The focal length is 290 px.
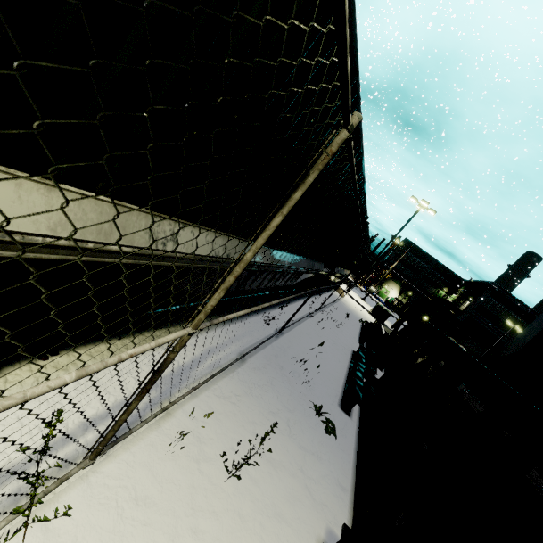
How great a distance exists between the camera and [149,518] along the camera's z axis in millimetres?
2255

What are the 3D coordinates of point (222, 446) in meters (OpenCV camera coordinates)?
(-0.56, 1.99, 3.28)

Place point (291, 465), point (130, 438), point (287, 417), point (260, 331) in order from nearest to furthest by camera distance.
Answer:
point (130, 438)
point (291, 465)
point (287, 417)
point (260, 331)

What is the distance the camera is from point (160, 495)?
96.1 inches

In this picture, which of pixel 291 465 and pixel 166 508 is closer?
pixel 166 508

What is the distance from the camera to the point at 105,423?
251 cm

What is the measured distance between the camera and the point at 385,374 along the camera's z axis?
8.06 meters

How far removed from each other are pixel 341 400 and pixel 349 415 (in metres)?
0.39

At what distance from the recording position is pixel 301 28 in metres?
2.22

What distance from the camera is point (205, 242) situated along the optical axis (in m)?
2.99

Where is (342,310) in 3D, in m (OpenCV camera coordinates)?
(4.18, 2.30, 16.82)

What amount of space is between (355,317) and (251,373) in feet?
45.9

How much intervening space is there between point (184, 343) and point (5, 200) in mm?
1232

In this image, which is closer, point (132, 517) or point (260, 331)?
point (132, 517)

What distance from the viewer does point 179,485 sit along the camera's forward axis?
2.61 metres

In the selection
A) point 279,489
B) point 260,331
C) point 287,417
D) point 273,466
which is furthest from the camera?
point 260,331

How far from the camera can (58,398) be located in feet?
7.69

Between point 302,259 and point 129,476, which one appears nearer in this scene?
point 129,476

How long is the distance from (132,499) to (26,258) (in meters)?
2.05

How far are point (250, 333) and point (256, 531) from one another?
11.1 ft

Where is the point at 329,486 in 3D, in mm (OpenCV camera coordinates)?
(784, 2912, 3930)

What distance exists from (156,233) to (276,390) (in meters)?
3.75

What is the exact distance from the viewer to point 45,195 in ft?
4.91
